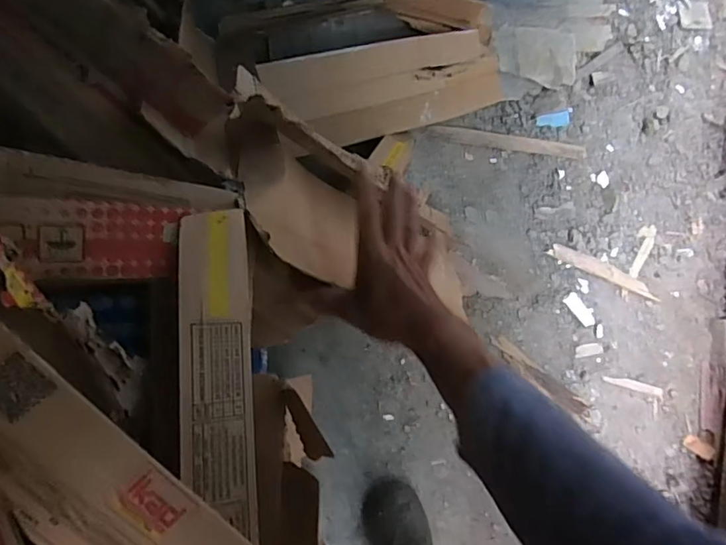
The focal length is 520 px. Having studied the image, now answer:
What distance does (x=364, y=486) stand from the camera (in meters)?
0.945

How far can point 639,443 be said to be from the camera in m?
0.992

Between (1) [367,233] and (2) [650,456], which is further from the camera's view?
(2) [650,456]

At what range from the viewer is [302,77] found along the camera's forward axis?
32.05 inches

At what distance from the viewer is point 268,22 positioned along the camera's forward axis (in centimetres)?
94.8

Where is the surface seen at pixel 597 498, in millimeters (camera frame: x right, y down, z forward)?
(140, 134, 310)

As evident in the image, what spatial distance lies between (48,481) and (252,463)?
0.484 feet

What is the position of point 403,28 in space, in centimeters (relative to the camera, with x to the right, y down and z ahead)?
(7.5, -44.7, 95.6)

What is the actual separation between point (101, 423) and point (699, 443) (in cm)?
106.2

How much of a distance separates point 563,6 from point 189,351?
983mm

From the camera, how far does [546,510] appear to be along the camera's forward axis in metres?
0.337

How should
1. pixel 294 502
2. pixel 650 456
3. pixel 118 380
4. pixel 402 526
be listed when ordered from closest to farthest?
pixel 118 380, pixel 294 502, pixel 402 526, pixel 650 456

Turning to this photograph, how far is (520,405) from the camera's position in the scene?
0.364 metres

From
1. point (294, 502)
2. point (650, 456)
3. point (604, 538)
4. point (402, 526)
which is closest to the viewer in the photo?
point (604, 538)

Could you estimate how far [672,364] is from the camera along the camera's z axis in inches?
39.56

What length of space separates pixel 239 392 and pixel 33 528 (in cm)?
15.7

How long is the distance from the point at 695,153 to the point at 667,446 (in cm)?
57.6

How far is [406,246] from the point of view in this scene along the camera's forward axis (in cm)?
52.0

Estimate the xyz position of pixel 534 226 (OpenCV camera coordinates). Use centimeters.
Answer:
(32.9, -8.8, 99.9)

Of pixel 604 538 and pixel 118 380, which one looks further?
pixel 118 380

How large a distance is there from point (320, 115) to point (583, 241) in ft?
1.818

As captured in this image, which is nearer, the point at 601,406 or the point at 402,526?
the point at 402,526

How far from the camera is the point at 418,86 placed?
3.109ft
